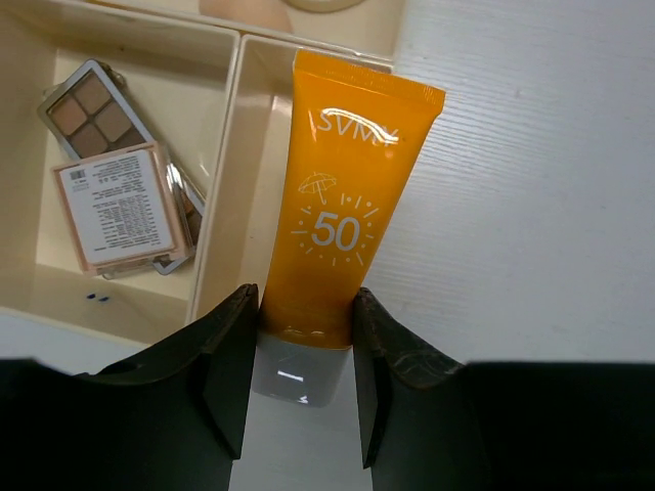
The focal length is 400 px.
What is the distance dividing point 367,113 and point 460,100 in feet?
0.545

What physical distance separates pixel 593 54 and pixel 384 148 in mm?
213

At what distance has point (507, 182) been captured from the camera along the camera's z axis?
0.254m

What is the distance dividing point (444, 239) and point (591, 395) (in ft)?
0.785

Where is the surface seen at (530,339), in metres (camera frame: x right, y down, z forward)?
(0.141, 0.060, 0.266)

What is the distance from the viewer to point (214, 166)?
0.197 meters

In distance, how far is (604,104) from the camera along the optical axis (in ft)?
0.797

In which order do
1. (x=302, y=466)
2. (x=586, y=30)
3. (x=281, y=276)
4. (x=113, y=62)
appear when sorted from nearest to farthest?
(x=281, y=276) → (x=586, y=30) → (x=113, y=62) → (x=302, y=466)

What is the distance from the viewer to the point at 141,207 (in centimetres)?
23.5

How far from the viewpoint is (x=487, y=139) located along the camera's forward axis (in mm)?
252

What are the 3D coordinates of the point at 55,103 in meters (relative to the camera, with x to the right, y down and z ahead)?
(-0.164, -0.091, 0.247)

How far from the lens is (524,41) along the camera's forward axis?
0.242 metres

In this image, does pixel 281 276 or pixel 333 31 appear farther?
pixel 333 31

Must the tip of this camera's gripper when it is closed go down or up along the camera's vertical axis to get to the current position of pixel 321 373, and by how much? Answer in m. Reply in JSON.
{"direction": "down", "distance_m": 0.027}

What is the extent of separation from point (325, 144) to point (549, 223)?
0.203 m

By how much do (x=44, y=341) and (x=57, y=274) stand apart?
0.205 ft

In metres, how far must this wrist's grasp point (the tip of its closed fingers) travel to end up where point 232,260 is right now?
0.115

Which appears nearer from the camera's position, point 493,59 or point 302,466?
point 493,59

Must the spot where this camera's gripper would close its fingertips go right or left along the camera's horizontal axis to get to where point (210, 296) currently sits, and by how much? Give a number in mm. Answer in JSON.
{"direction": "left", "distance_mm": 56}

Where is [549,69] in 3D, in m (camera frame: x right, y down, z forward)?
(0.140, -0.110, 0.243)

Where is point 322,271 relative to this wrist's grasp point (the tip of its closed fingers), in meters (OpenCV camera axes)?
(0.006, -0.010, -0.024)

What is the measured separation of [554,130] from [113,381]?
274mm

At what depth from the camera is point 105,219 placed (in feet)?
0.783

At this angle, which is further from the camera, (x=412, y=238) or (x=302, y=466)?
(x=302, y=466)

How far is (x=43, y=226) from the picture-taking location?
11.14 inches

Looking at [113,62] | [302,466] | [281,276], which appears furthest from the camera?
[302,466]

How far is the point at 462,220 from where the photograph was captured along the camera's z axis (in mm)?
260
